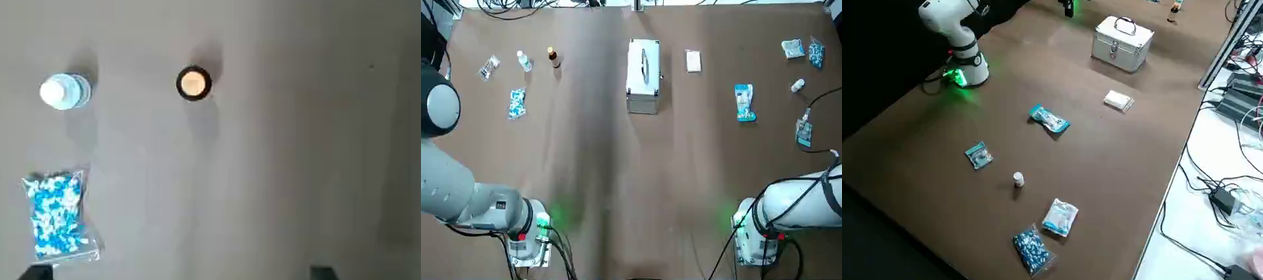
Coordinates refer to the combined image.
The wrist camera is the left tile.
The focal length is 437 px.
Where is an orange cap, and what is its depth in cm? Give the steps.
Pixel: (194, 82)
Endpoints: (177, 83), (211, 83)
Size in the image = 211 - 177 = 34 px
True size: about 4.3 cm
Depth = focal length * true size / size in the image = 437 * 4.3 / 34 = 55.3 cm
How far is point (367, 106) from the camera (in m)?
0.624
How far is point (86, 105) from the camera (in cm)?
61.9
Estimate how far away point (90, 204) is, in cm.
63.4
